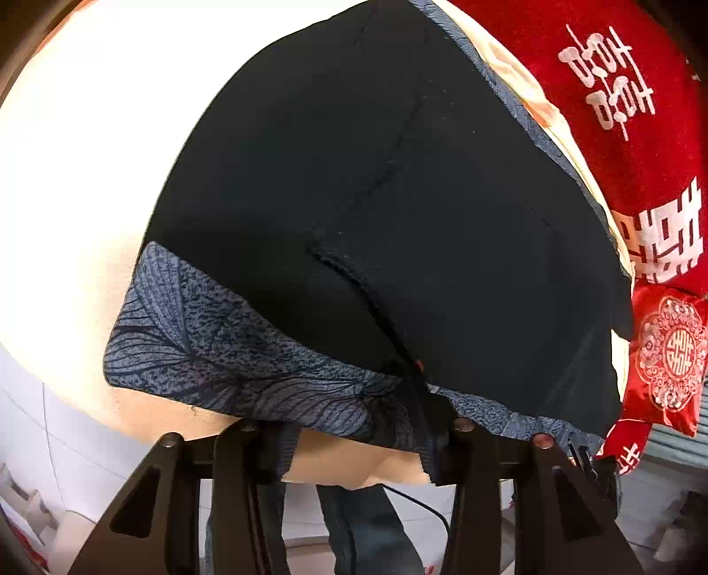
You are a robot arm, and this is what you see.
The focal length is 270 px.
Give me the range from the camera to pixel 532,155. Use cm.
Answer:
Approximately 20.1 cm
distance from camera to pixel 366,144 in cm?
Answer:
Approximately 12.4 cm
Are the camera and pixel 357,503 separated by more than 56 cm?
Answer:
No
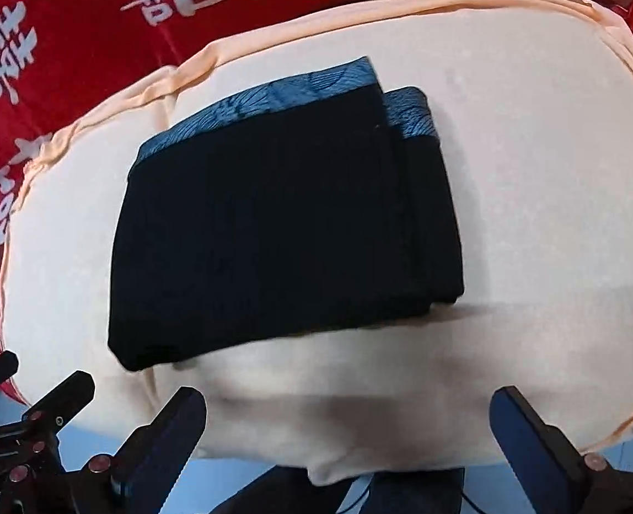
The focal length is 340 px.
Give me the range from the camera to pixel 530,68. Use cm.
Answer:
Approximately 25.4 cm
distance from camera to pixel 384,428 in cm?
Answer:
Approximately 25.1 cm
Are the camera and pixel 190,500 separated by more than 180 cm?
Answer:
No
